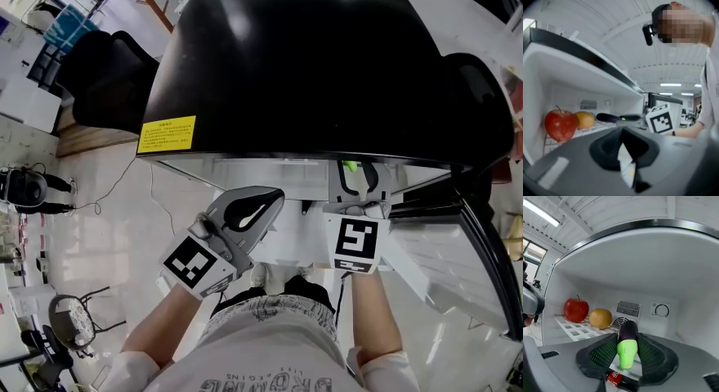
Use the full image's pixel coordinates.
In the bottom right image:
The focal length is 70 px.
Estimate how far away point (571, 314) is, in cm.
16.2
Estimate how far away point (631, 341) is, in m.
0.097
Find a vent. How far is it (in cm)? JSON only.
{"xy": [628, 308], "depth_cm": 25.5}
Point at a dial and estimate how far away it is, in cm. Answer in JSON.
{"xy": [662, 310], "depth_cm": 21.0}
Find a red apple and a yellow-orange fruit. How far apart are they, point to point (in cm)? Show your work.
Red apple: pixel (576, 310), depth: about 16.7 cm
Yellow-orange fruit: pixel (600, 317), depth: about 16.9 cm
Gap in the image plane: about 7.6 cm
Depth gap = 16.9 - 16.7 = 0.2 cm
Total distance = sqrt(gap in the image plane^2 + depth gap^2) = sqrt(7.6^2 + 0.2^2) = 7.6 cm
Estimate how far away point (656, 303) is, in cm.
22.1
